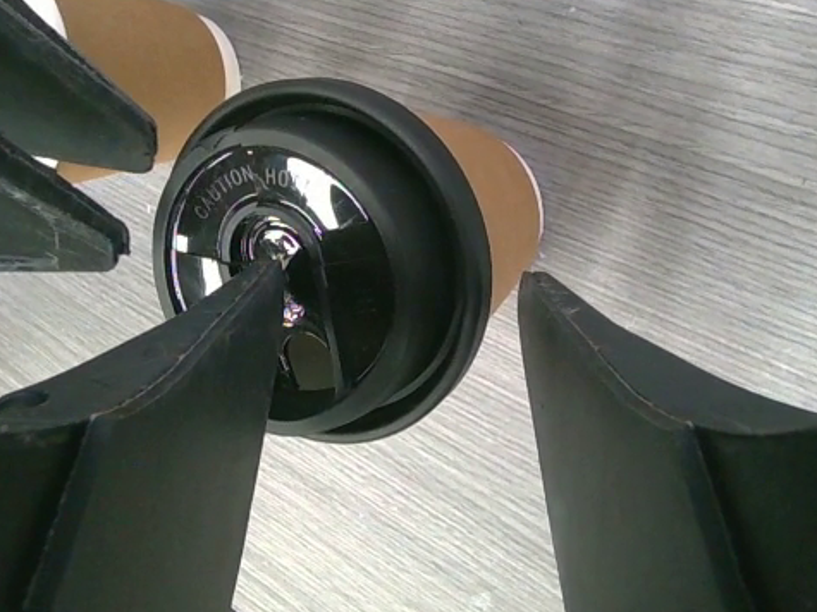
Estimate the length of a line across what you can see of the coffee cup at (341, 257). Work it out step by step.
True size ≈ 7.9 cm
Opposite edges: (177, 158), (479, 341)
Size in pixels = sqrt((479 - 177)^2 + (341 - 158)^2) = 353 px
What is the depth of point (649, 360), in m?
0.09
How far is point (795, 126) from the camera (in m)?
0.19
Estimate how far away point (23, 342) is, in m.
0.39
